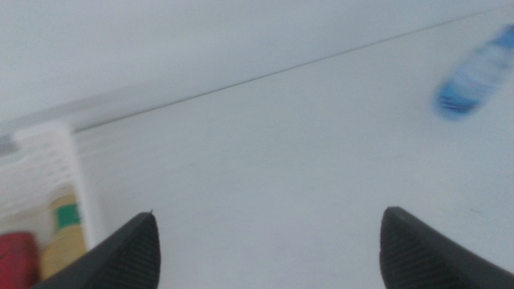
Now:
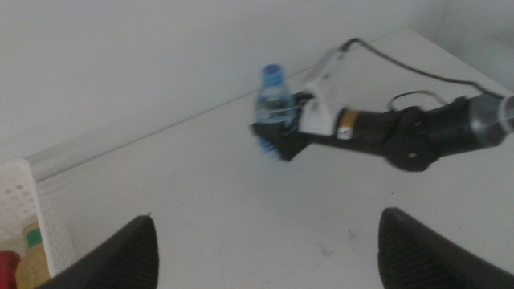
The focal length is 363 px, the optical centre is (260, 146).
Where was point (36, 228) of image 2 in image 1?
[70, 204]
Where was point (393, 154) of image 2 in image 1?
moved
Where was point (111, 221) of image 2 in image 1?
[151, 200]
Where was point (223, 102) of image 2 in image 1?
[285, 69]
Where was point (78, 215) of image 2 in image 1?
[112, 186]
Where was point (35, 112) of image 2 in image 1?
[73, 58]
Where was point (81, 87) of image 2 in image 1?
[134, 34]
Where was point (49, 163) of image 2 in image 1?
[79, 117]
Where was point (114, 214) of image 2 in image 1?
[155, 191]
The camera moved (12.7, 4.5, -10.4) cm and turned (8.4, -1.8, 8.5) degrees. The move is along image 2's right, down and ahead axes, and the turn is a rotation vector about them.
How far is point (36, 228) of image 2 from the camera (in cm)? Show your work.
Same point in image 1: (70, 204)
Lens distortion: small
Corrected for the turn = (70, 204) rotated by (-8.4, 1.8, -8.5) degrees = (92, 287)
Parallax in y = 287 - 228 = 59 px
Pixels from centre = 287 - 146 = 141 px
Depth = (focal length * move down - pixels from centre * move ahead) / parallax = (363 * 4.5 - 141 * (-10.4)) / 59 = (1633.5 - (-1466.4)) / 59 = 3099.9 / 59 = 52.5 cm
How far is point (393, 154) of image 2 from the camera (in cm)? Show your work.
Same point in image 1: it moved, so can't triangulate
Depth by eye: about 44.8 cm
